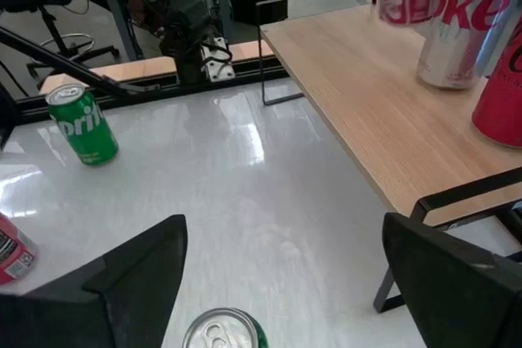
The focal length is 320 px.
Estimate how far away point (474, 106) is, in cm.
33.6
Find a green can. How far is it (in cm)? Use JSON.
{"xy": [74, 110], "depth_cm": 46.2}
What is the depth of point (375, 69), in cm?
40.1
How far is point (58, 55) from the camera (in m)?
0.579
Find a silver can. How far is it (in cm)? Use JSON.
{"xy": [468, 23], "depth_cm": 30.0}
